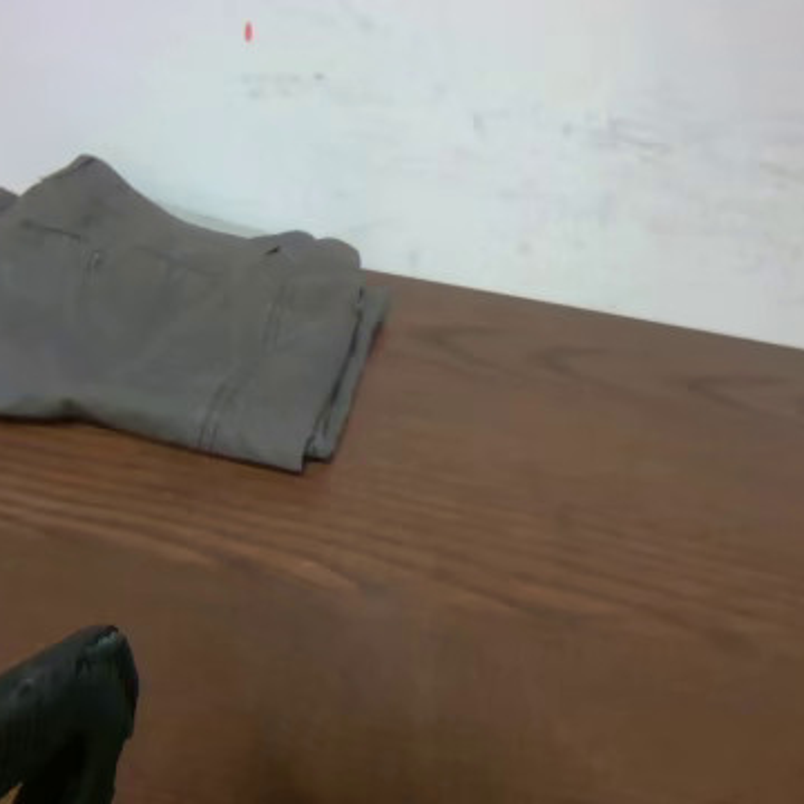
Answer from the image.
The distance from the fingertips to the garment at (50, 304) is 42.1 cm.
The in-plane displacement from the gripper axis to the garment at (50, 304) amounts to 25.1 cm to the left and 6.1 cm down.
